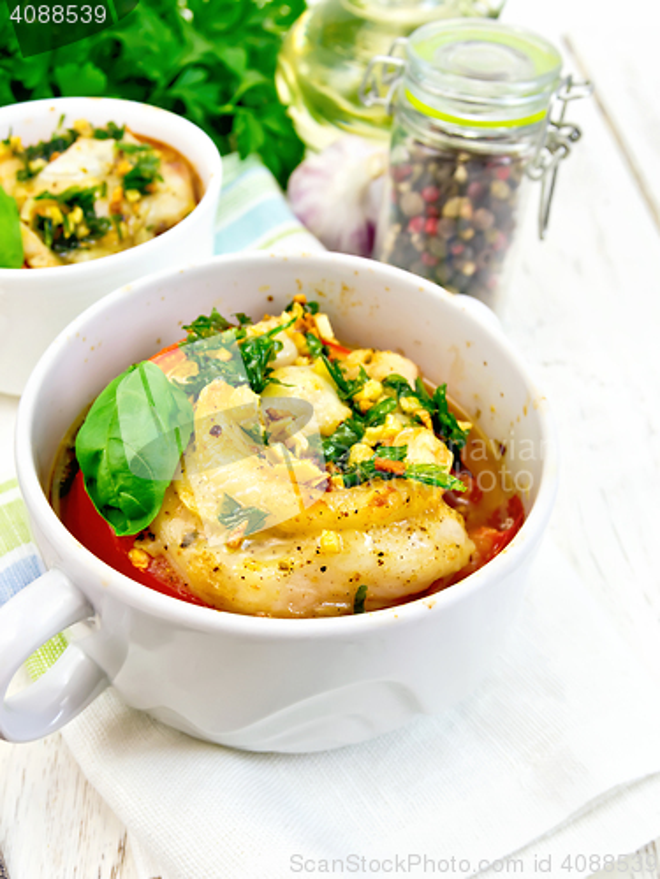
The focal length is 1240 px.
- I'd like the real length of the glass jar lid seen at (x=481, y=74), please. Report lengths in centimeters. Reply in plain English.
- Roughly 5.2 centimeters.
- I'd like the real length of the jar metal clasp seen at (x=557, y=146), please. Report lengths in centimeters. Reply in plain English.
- Roughly 6.0 centimeters.
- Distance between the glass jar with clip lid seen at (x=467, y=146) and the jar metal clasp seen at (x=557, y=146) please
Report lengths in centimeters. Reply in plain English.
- My estimate is 4.3 centimeters.
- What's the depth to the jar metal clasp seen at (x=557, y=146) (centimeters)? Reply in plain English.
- Depth: 46.0 centimeters.
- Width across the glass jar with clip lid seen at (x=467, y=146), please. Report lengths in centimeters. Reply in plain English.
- 7.4 centimeters wide.
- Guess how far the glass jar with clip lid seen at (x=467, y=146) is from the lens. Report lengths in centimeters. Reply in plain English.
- About 43.6 centimeters from the camera.
